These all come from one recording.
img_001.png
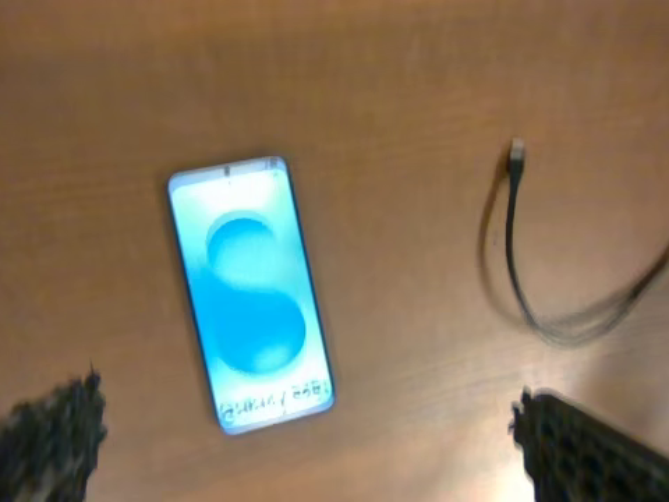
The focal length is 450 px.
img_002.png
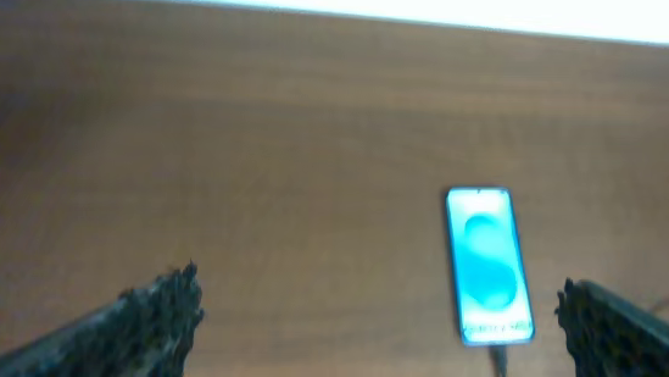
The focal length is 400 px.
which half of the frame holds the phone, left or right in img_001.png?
Left.
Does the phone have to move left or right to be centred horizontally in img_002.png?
Left.
